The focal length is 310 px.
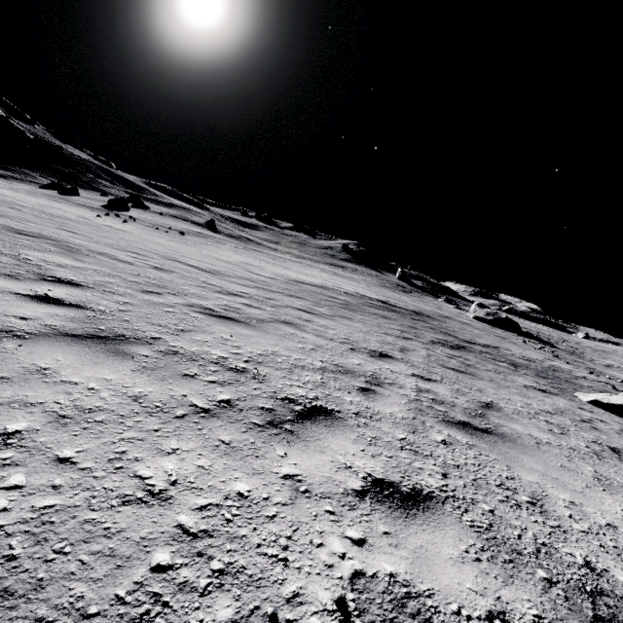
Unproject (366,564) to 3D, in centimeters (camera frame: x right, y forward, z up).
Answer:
(27, 151, -122)

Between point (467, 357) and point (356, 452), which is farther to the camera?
point (467, 357)

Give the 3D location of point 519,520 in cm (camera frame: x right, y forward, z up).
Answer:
(155, 232, -155)

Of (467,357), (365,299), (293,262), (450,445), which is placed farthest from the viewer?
(293,262)

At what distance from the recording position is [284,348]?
481 centimetres

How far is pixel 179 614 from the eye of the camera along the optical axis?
107cm

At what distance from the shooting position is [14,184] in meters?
27.0

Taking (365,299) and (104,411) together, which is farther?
(365,299)

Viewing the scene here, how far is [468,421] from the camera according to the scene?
424 cm

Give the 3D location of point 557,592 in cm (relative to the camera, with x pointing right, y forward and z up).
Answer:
(137, 173, -156)

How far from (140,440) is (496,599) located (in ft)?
6.81

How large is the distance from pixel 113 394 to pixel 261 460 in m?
1.16

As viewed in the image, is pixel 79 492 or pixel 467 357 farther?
pixel 467 357

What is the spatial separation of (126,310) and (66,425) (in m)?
2.70

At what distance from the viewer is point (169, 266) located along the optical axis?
937cm

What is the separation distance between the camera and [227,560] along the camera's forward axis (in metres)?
1.31

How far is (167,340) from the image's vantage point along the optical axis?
11.8 ft

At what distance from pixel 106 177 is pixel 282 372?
66.0m

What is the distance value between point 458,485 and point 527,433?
2904 mm

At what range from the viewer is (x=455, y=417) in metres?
4.25

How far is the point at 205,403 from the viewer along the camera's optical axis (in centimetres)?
251

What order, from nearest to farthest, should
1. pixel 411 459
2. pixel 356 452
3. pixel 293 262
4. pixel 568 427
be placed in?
pixel 356 452, pixel 411 459, pixel 568 427, pixel 293 262

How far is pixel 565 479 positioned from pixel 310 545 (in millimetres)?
3409
